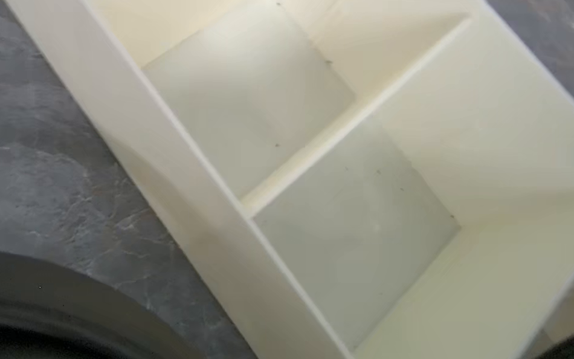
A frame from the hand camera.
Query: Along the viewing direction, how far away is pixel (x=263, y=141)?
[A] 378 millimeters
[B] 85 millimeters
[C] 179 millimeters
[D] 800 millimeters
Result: C
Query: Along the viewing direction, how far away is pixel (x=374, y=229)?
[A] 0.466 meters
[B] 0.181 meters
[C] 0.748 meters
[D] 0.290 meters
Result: B
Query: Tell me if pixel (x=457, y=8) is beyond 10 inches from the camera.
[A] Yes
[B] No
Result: B
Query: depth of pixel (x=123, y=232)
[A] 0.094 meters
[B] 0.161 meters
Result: B
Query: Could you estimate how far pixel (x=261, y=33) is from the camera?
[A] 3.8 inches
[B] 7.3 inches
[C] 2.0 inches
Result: B
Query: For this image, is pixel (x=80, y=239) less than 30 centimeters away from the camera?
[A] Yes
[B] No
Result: A
